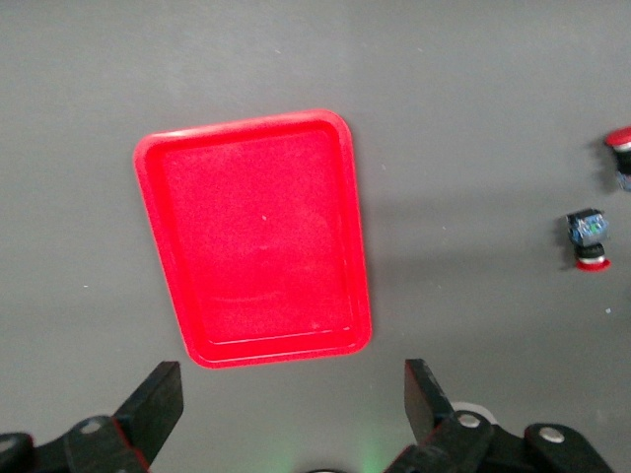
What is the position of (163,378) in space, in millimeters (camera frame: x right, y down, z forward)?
(-55, 49, 134)

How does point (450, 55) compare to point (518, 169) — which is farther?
point (518, 169)

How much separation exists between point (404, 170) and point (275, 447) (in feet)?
1.603

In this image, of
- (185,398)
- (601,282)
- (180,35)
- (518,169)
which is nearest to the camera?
(180,35)

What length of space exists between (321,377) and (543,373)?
0.340 metres

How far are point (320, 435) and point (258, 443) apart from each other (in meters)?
0.104

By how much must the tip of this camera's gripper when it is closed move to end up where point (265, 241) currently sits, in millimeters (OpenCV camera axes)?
(-61, -61, 353)

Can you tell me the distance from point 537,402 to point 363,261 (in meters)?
0.375

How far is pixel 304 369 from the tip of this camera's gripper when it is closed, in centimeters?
43.6

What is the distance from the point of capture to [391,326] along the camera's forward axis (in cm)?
55.7

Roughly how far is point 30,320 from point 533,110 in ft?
2.454

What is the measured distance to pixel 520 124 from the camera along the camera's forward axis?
0.469m

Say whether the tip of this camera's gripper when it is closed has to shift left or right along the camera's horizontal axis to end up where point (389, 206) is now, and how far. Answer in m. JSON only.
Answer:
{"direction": "right", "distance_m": 0.104}

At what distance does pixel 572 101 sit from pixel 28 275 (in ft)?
2.479

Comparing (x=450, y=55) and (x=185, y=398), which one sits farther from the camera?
(x=185, y=398)

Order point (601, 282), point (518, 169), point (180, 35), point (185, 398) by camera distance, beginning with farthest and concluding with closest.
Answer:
1. point (185, 398)
2. point (601, 282)
3. point (518, 169)
4. point (180, 35)

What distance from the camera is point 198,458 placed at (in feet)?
2.084

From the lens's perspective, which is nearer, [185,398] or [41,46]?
[41,46]

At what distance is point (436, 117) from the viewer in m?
0.468

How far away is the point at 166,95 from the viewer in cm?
46.2

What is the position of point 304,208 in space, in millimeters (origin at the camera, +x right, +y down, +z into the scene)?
(-19, -42, 502)

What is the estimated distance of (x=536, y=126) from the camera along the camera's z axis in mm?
470

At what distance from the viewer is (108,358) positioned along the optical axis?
0.577 m

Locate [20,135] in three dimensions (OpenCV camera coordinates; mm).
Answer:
(-376, -133, 477)

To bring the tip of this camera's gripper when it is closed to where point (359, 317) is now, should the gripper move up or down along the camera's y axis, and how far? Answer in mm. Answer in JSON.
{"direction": "down", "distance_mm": 46}

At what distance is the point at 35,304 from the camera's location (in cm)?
54.9

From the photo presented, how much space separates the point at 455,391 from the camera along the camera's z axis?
0.591 meters
